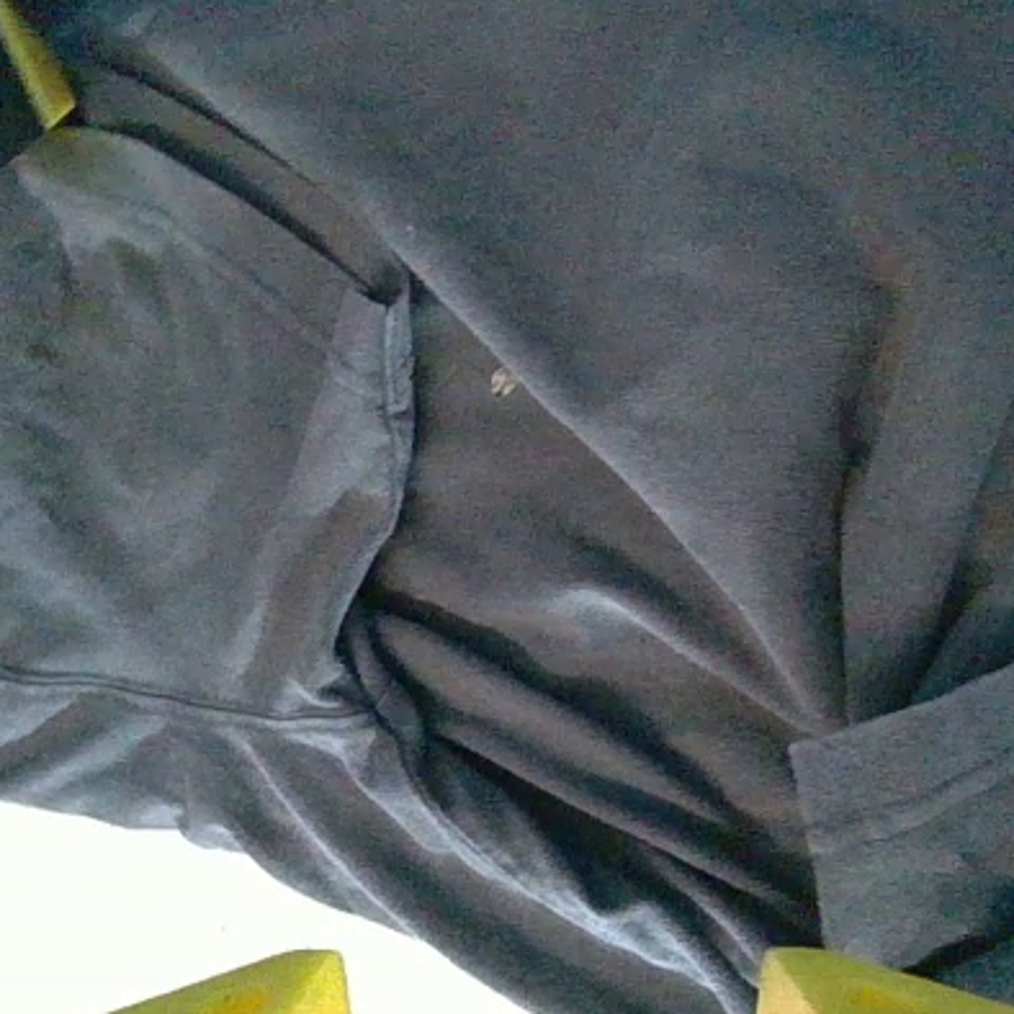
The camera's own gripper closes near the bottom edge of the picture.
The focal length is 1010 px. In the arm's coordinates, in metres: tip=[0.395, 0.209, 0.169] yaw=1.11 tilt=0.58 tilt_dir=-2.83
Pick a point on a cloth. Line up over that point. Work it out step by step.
Cloth: pixel (786, 516)
Going straight down, the gripper lands at: (795, 767)
Gap right in the picture ≈ -0.007 m
Gap up in the picture ≈ 0.051 m
Picture right, in the arm's axes = (cos(yaw), sin(yaw)) = (cos(1.11), sin(1.11)) = (0.445, 0.896)
Picture up, in the arm's axes = (-sin(yaw), cos(yaw)) = (-0.896, 0.445)
Move = gap right × picture right + gap up × picture up = -0.007 × (0.445, 0.896) + 0.051 × (-0.896, 0.445) = (-0.049, 0.016) m
Target = tip + move = (0.395, 0.209) + (-0.049, 0.016) = (0.346, 0.225) m
Distance to move = √((-0.049)² + 0.016²) = 0.052 m
Lined up before moving (within 0.02 m)? 0.052 ≥ 0.02, so no
